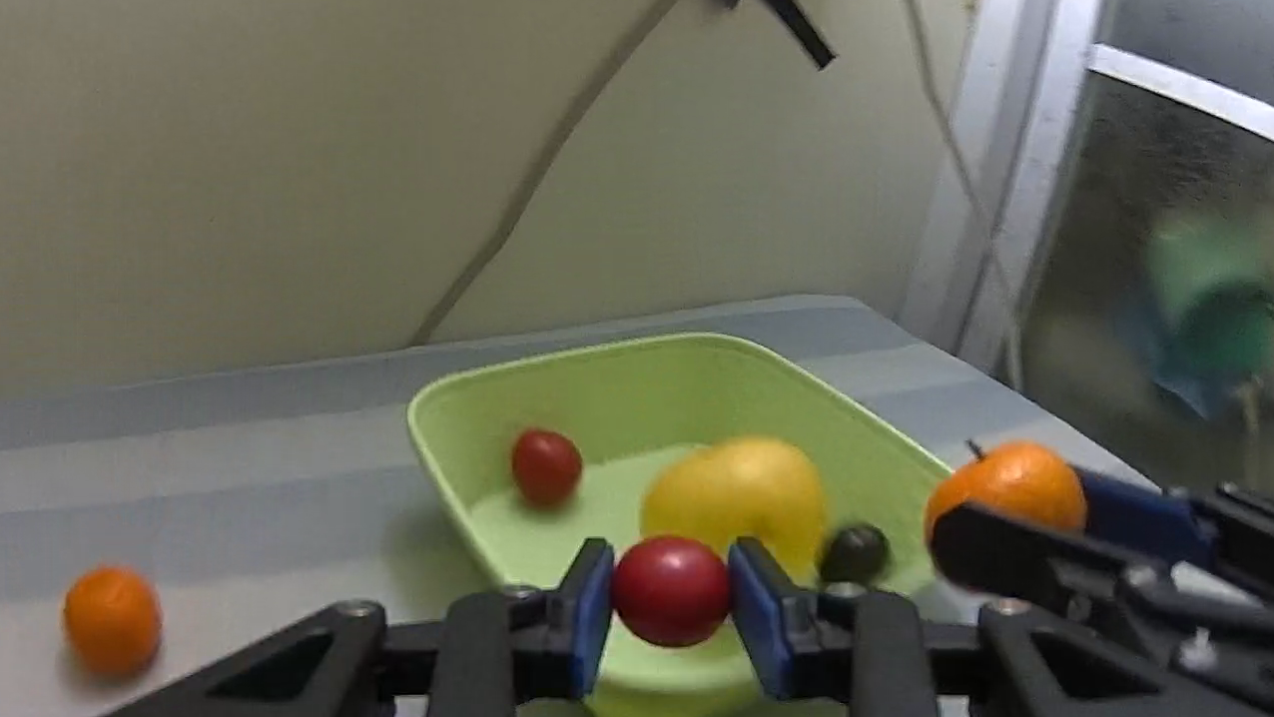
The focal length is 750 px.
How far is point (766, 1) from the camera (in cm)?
43.9
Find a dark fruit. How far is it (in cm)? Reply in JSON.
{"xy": [855, 555], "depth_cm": 26.8}
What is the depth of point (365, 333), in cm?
41.9
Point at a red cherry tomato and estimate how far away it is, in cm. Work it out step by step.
Location: (672, 582)
Endpoints: (670, 536), (670, 646)
Size in pixels = 646 - 536 = 110 px
True size ≈ 2.1 cm
Distance = focal length × true size / size in pixels = 750 × 2.1 / 110 = 14.3 cm
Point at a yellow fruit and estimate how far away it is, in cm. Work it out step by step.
Location: (761, 488)
Endpoints: (662, 474), (827, 521)
Size in pixels = √((827 - 662)² + (521 - 474)²) = 172 px
True size ≈ 5.8 cm
Distance = focal length × true size / size in pixels = 750 × 5.8 / 172 = 25.3 cm
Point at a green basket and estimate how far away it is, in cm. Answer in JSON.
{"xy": [639, 402], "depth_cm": 34.4}
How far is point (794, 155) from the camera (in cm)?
51.8
